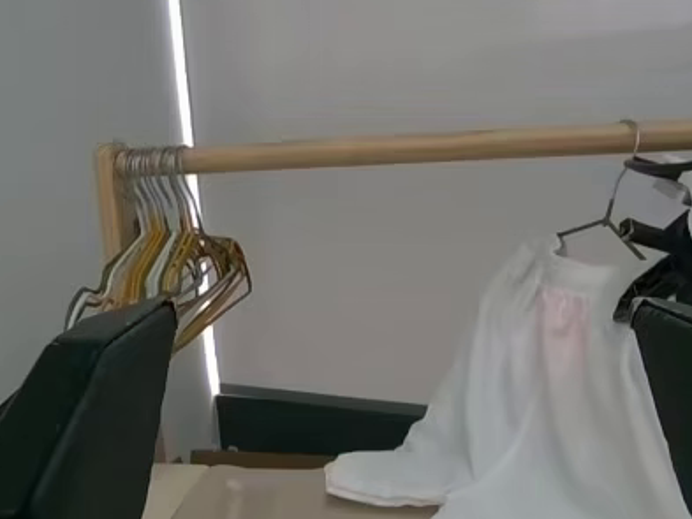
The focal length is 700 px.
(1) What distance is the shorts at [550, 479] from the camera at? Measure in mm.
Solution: Around 631mm
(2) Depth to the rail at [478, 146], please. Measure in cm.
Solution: Around 64.1cm
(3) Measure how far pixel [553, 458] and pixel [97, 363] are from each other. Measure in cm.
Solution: Around 63.5cm
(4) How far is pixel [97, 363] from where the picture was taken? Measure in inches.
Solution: Around 2.9in
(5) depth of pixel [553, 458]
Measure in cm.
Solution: Around 64.3cm
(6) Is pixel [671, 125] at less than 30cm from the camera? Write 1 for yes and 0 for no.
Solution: 0
